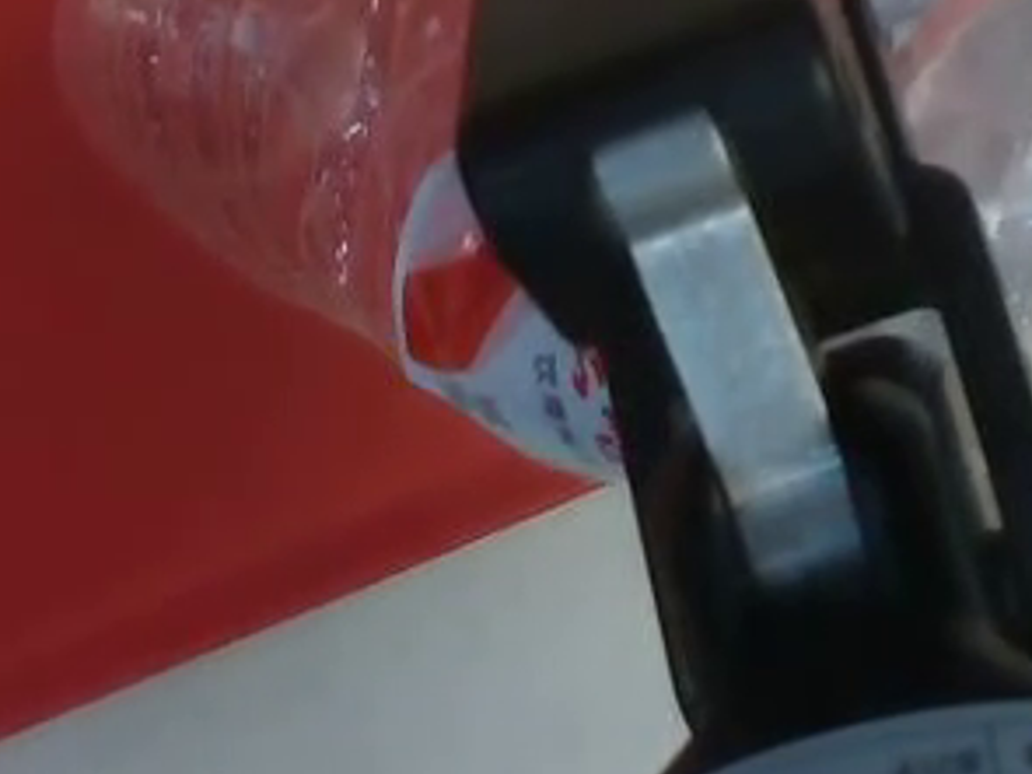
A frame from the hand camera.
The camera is 14.8 inches above the table.
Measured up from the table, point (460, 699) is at 0.0 inches.
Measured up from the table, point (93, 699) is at 0.6 inches.
